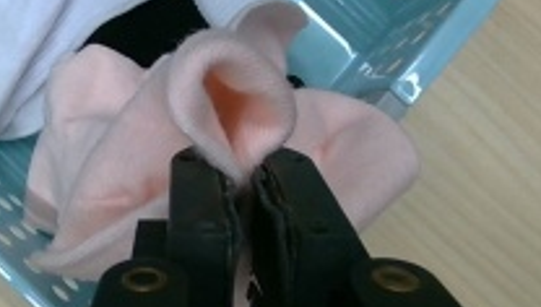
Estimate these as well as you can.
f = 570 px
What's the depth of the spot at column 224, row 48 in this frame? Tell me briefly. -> The z-distance from the camera to the spot at column 224, row 48 is 10.5 centimetres.
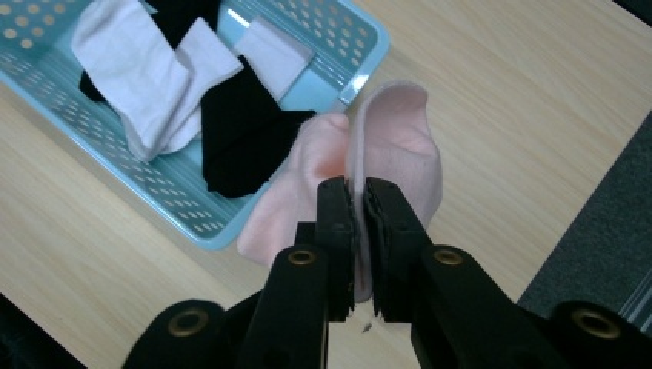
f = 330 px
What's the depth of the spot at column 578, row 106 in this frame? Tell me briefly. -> The z-distance from the camera to the spot at column 578, row 106 is 32.7 centimetres.
